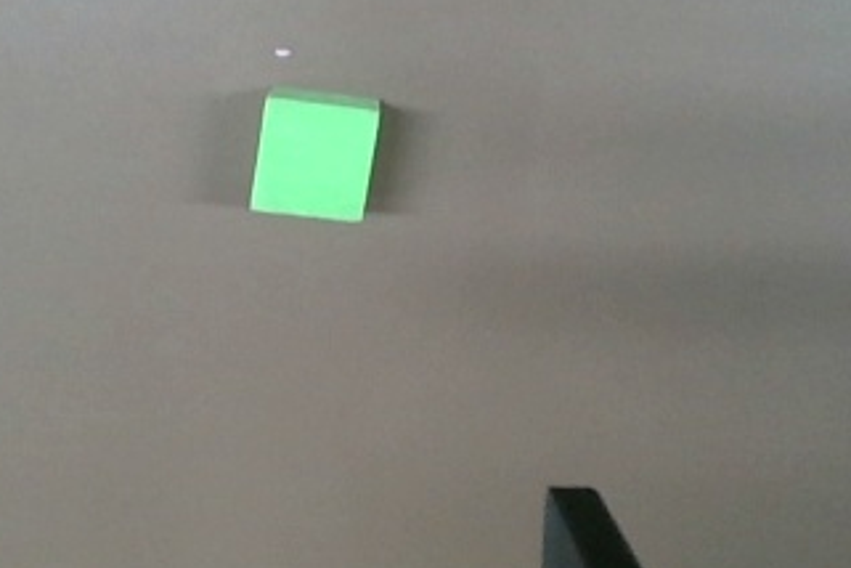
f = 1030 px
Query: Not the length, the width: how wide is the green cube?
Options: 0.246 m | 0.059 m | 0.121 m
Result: 0.059 m
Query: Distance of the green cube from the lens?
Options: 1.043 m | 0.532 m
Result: 0.532 m
